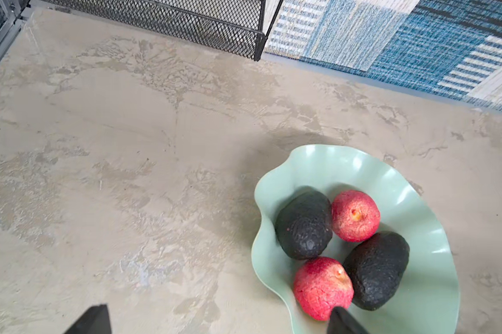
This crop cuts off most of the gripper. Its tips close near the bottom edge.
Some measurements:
<question>Based on the hand-eye camera, up or down to aim at the pale green fruit bowl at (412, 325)?</question>
<answer>down</answer>
<question>How much left-right adjustment before the fingers are lined up with the pale green fruit bowl, in inches?</question>
<answer>right: 8.1</answer>
<question>How much more must the gripper move forward for its fingers to be level with the pale green fruit bowl, in inches? Digits only.</question>
<answer>5.1</answer>
